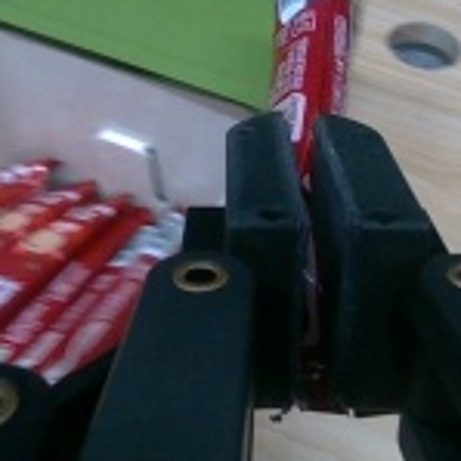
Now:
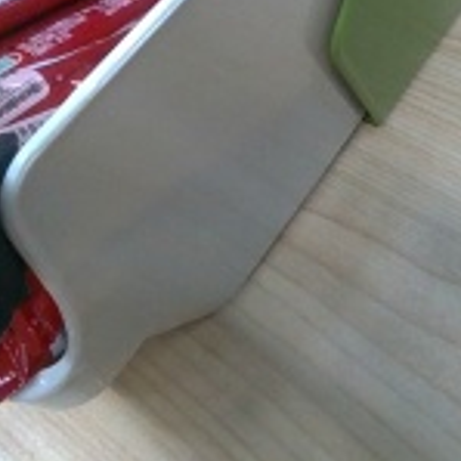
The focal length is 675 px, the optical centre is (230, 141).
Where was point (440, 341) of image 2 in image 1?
[311, 448]
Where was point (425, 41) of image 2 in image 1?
hidden
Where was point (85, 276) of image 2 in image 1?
hidden
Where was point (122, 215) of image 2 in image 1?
hidden
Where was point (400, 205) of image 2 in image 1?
hidden
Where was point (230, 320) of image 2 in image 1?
hidden
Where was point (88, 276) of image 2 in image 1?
hidden
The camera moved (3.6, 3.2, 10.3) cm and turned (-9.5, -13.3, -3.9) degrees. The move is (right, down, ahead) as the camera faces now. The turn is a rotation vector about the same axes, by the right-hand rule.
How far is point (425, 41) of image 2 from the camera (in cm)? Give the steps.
Same point in image 1: hidden, so can't triangulate
Depth ≈ 21.0 cm
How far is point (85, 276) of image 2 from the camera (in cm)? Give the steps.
Same point in image 1: hidden, so can't triangulate
Depth ≈ 10.1 cm
